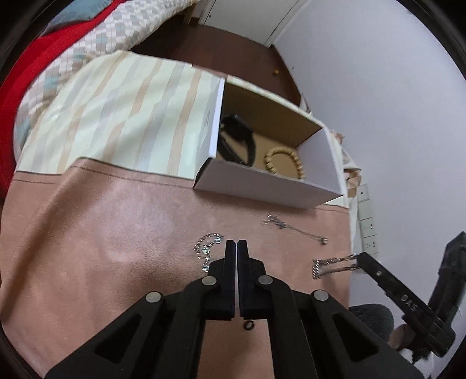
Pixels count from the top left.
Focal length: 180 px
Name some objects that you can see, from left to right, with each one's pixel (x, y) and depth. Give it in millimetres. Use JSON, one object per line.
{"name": "silver necklace", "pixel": [203, 252], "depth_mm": 179}
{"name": "black wristwatch", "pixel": [233, 125], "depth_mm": 225}
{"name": "black ring", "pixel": [248, 325], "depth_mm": 169}
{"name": "white cardboard box", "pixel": [269, 115], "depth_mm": 232}
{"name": "silver necklace", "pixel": [271, 218], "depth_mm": 230}
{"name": "wooden bead bracelet", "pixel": [289, 151], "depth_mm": 279}
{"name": "white power strip", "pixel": [366, 218], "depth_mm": 701}

